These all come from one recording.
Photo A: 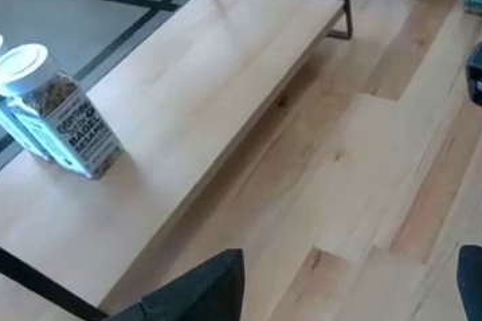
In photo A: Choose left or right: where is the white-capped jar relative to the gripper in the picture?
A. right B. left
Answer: B
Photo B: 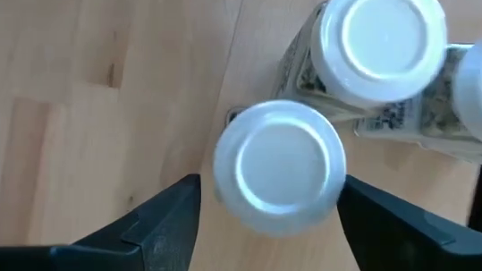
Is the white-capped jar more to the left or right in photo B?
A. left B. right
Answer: B
